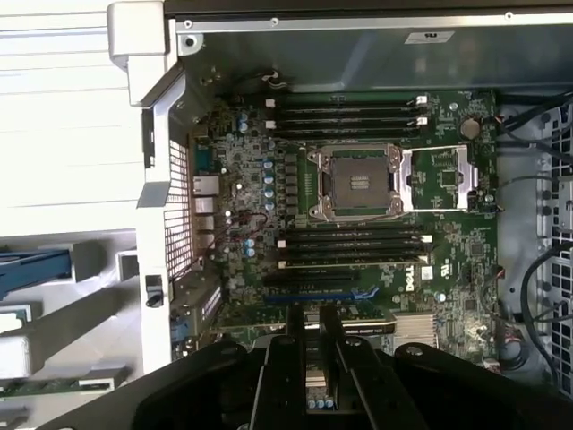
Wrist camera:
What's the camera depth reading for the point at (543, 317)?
About 0.377 m
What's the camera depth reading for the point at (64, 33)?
About 0.366 m
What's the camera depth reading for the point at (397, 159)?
About 0.352 m
